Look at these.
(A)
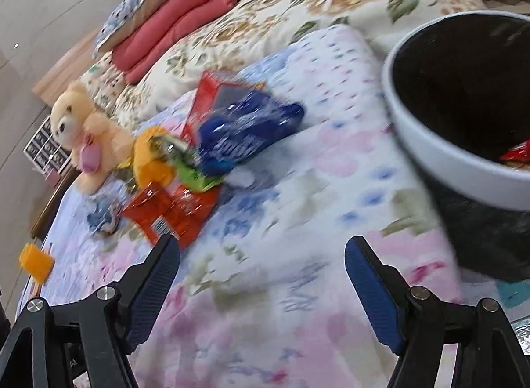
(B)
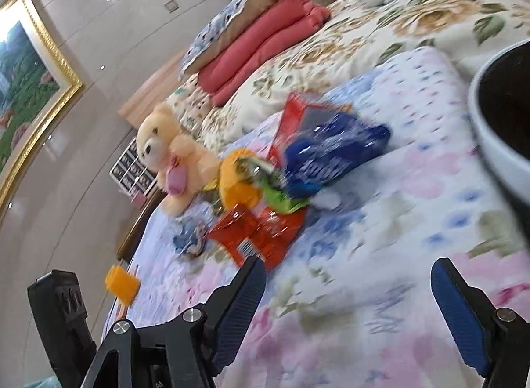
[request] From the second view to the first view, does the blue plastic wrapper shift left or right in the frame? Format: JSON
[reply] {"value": "left"}
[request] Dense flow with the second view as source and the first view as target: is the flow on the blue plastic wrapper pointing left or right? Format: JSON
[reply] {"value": "left"}
